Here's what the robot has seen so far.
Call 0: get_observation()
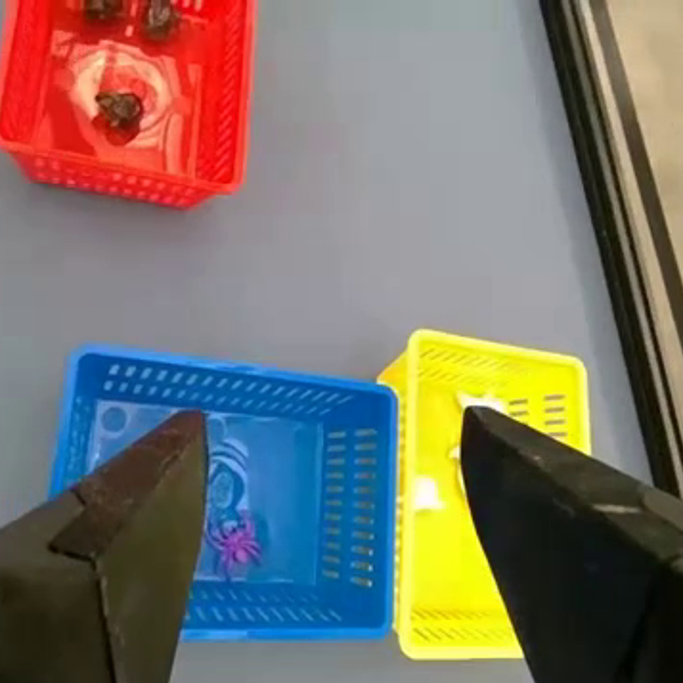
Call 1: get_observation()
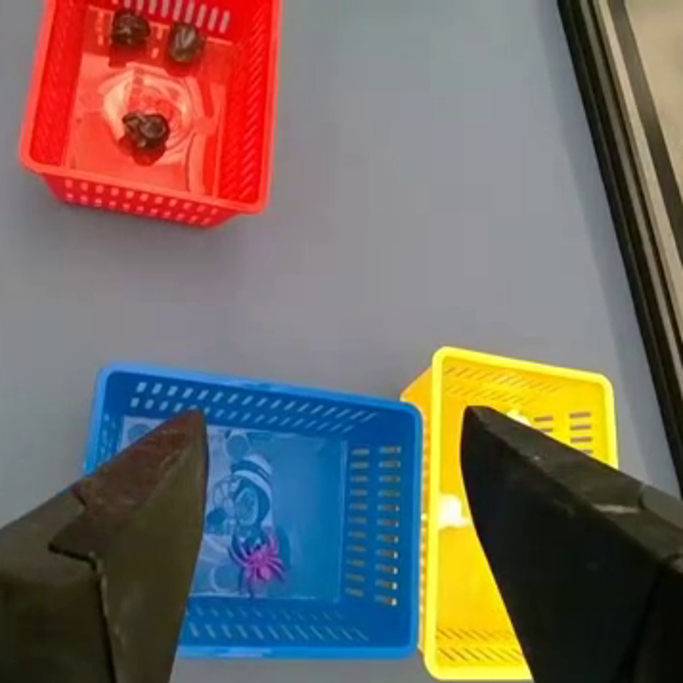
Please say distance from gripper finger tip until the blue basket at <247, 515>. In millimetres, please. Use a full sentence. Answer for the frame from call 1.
The blue basket at <247, 515> lies roughly 221mm from the fingertips.
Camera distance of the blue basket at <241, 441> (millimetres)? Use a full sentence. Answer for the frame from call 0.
The blue basket at <241, 441> lies at roughly 326mm from the camera.
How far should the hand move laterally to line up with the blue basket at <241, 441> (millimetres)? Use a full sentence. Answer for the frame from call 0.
The off-center distance of the blue basket at <241, 441> from the gripper centerline is 28mm to the left.
